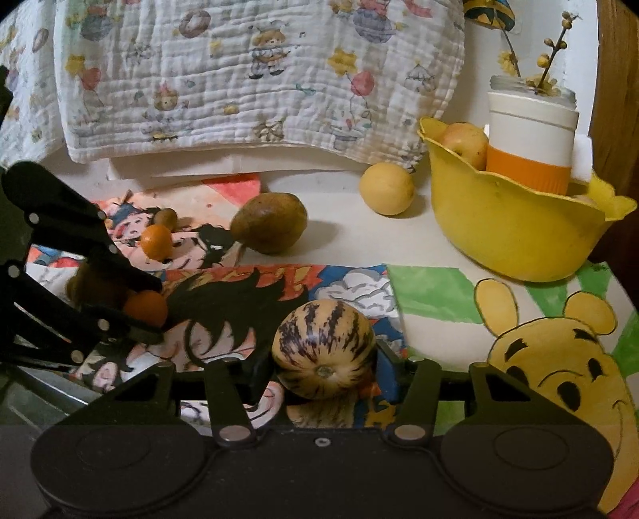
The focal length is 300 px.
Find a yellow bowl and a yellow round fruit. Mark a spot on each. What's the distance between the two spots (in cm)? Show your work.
Yellow bowl: at (514, 236), depth ≈ 18.3 cm
Yellow round fruit: at (387, 189), depth ≈ 28.7 cm
Gap in the image plane ≈ 9.5 cm
Depth gap = 28.7 - 18.3 = 10.4 cm
Straight-line distance = √(gap in the image plane² + depth gap²) = √(9.5² + 10.4²) = 14.1 cm
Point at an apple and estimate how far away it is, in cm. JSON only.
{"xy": [465, 144], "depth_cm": 22.7}
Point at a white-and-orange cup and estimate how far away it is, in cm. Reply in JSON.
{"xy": [528, 150], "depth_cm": 17.0}
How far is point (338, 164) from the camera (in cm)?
33.1
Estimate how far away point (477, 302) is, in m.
0.210
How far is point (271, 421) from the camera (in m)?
0.145
